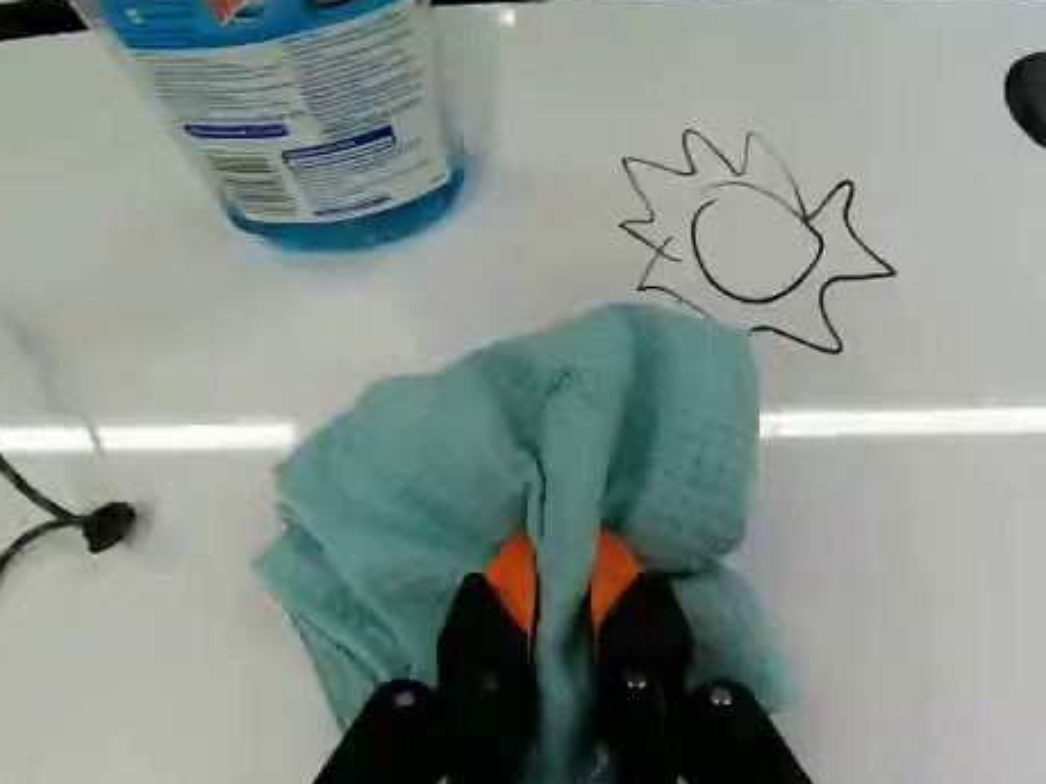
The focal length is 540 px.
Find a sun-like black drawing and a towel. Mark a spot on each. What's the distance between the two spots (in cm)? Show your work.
Sun-like black drawing: at (756, 257), depth ~ 25.7 cm
Towel: at (615, 416), depth ~ 15.8 cm
Gap in the image plane ~ 11.5 cm
Depth gap = 25.7 - 15.8 = 9.9 cm
Distance = sqrt(gap in the image plane**2 + depth gap**2) = sqrt(11.5**2 + 9.9**2) = 15.2 cm
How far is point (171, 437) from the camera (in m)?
0.229
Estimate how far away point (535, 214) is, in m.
0.265
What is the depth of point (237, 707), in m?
0.196
